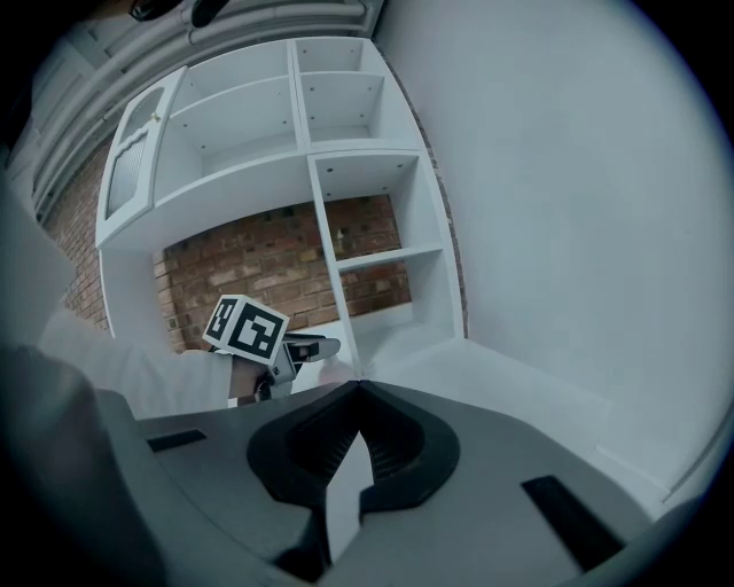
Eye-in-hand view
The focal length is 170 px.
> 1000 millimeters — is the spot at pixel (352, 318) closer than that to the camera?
Yes
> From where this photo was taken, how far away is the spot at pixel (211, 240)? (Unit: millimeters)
512 millimeters
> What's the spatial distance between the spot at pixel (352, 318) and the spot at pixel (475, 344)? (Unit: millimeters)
410 millimeters
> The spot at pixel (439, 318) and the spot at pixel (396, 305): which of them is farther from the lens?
The spot at pixel (396, 305)
